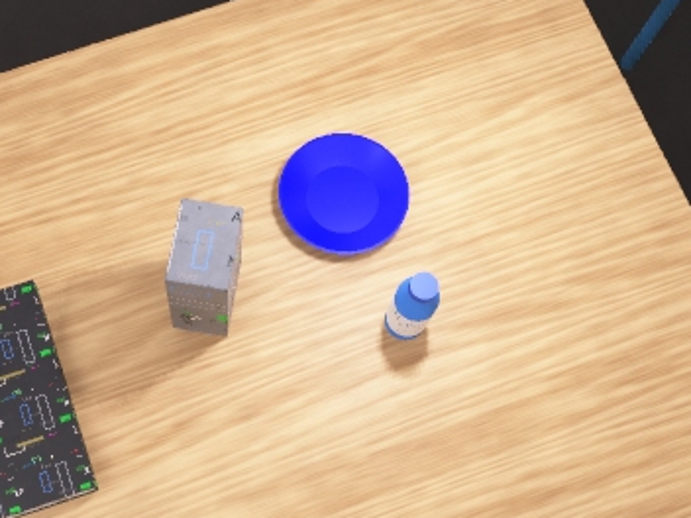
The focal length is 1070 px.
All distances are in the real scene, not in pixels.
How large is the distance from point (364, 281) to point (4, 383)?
16.74 inches

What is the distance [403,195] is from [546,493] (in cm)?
37.6

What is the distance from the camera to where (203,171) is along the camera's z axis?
1.283 m

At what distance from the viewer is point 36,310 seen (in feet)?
3.849

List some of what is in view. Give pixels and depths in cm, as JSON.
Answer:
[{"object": "box", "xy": [205, 265], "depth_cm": 106.4}, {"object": "bottle", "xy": [413, 307], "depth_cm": 114.4}]

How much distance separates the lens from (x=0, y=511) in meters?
1.095

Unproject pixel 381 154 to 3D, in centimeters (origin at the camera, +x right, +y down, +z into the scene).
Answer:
(4.2, -12.4, 129.2)

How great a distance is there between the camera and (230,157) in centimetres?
129.2

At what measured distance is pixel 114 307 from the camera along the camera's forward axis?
1214 mm

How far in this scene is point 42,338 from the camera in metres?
1.163

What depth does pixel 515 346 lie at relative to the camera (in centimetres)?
124.9

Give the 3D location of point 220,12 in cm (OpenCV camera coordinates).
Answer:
(-15.7, -31.0, 135.8)

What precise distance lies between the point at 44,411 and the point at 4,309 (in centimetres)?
12.7

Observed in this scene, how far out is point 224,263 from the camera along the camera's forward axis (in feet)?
3.499
